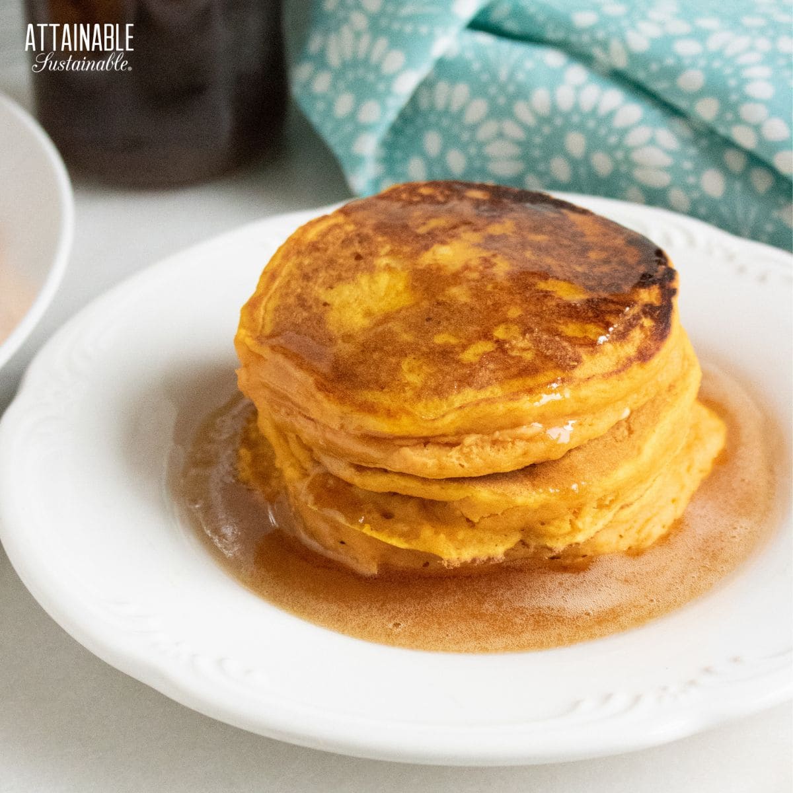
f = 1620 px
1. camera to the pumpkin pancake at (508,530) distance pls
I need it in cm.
Approximately 36.2 centimeters.
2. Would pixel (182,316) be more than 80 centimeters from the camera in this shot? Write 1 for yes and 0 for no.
0
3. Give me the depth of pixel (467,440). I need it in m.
Maybe 0.346 meters.
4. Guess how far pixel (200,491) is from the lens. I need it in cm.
Maybe 38.1 centimeters.
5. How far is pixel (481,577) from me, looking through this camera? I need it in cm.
Around 36.2 centimeters.
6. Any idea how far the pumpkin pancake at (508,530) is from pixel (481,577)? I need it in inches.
Best guess: 0.5 inches.
